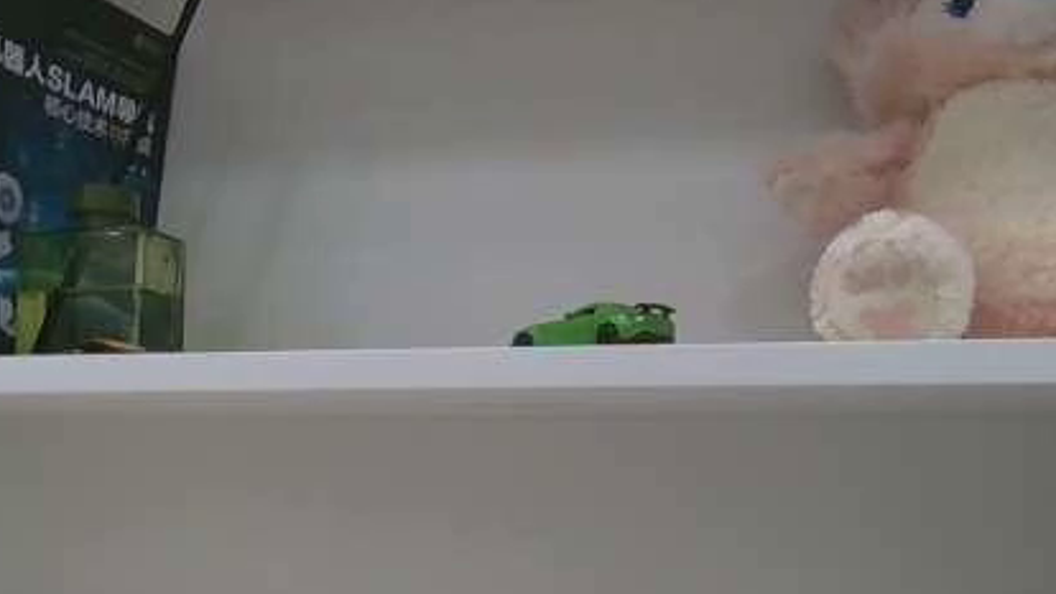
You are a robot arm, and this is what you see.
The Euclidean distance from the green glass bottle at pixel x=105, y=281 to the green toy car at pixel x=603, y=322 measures 0.314 m.
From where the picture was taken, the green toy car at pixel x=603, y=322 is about 0.452 m away.
